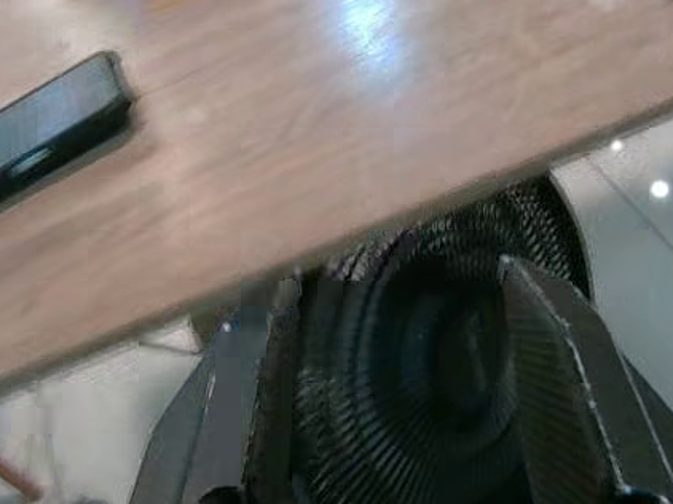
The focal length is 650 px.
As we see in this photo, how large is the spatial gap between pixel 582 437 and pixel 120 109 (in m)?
0.276

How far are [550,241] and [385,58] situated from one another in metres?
0.341

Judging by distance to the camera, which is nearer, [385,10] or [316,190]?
[316,190]

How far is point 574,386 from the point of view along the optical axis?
0.256 ft

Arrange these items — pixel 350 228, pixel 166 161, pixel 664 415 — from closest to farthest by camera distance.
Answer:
pixel 664 415
pixel 350 228
pixel 166 161

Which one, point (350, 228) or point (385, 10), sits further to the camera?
point (385, 10)

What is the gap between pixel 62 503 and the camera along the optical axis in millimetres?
1009

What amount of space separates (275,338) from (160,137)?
224 millimetres

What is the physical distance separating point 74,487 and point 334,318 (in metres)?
0.786

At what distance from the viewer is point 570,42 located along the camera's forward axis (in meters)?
0.239

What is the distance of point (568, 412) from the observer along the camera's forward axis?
0.078 m

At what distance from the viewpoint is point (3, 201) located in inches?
11.61

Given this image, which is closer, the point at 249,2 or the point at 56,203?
the point at 56,203

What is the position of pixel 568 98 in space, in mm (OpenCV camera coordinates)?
(79, -53, 219)

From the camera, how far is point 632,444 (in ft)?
0.230

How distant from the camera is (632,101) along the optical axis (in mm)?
208

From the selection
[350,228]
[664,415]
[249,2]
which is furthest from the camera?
[249,2]

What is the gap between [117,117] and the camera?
304 mm

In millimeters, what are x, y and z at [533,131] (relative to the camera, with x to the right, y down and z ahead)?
(65, -40, 214)

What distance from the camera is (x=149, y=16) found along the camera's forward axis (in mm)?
396

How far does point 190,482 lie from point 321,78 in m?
0.232

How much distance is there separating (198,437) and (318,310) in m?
0.348

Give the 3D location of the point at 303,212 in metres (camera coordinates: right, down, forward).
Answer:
(-0.011, -0.014, 0.225)
